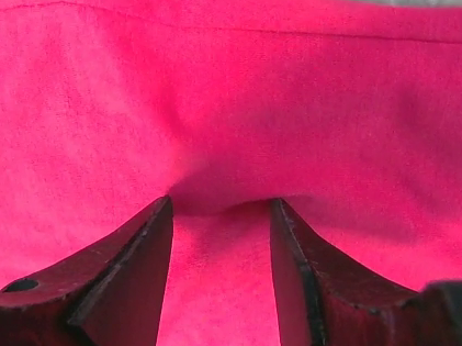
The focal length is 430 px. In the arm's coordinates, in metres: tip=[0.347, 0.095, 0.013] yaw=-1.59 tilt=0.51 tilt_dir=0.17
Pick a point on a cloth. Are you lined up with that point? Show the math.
Cloth: at (52, 97)
Spot straight below the gripper: (220, 205)
Offset right in the picture ≈ -0.056 m
Offset up in the picture ≈ 0.037 m
Picture right, in the arm's axes = (cos(yaw), sin(yaw)) = (cos(-1.59), sin(-1.59)) = (-0.019, -1.000)
Picture up, in the arm's axes = (-sin(yaw), cos(yaw)) = (1.000, -0.019)
Move = offset right · picture right + offset up · picture up = -0.056 · (-0.019, -1.000) + 0.037 · (1.000, -0.019) = (0.038, 0.055) m
Target = tip + move = (0.347, 0.095) + (0.038, 0.055) = (0.385, 0.150) m
Length of the move = √(0.038² + 0.055²) = 0.067 m
Lined up (within 0.02 m)? 0.067 ≥ 0.02, so no
